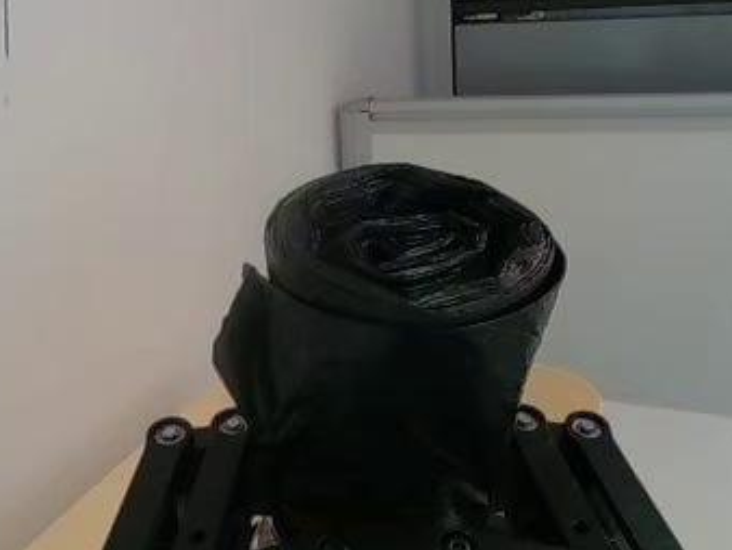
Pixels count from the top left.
Find the distance between the spot at pixel (x=241, y=256) and the camera. Reply in plain English.
Somewhere near 0.704 m.

Checking: how far is the spot at pixel (x=698, y=494) from my camera right now? Reply in plain English.
It's 0.558 m away.

Between the spot at pixel (x=486, y=204) and the spot at pixel (x=698, y=494), how far is it? Reply in plain English.
It's about 0.485 m.

Depth reading at the spot at pixel (x=3, y=221)? Reply in plain English.
Looks like 0.463 m.

Can you tell me which is farther away, the spot at pixel (x=670, y=265) or the spot at pixel (x=55, y=317)? Reply in plain English.
The spot at pixel (x=670, y=265), it's more distant.

What's the distance to the spot at pixel (x=646, y=328) from the camera position? Reply in plain English.
0.841 m or so.

Along the viewing direction, how far away is the spot at pixel (x=486, y=204)? Reply in plain English.
It's about 0.144 m away.

In three-dimensional space, how far apart are the spot at pixel (x=241, y=256) and the spot at pixel (x=3, y=221)? Reply in plain English.
It's about 0.259 m.

